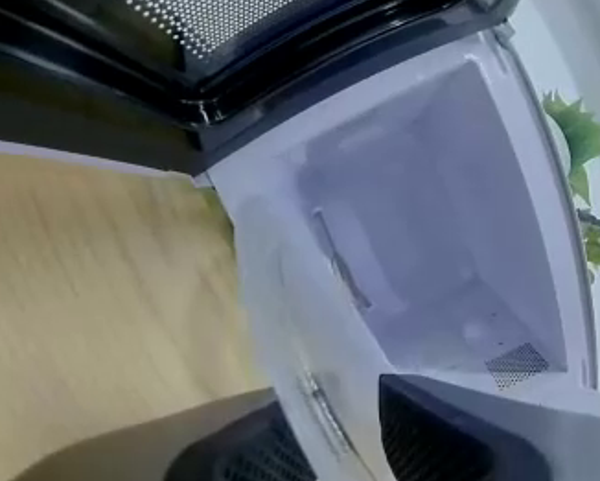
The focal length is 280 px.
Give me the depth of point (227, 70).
Close to 13.1 cm.
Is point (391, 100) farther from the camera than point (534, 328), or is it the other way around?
I think point (534, 328).
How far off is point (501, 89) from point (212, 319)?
The distance is about 25.0 cm.
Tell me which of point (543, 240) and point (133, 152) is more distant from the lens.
Point (543, 240) is further.
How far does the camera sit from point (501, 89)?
Its depth is about 14.6 cm.
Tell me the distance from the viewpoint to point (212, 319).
About 17.8 cm.
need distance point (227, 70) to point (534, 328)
approx 35.6 cm
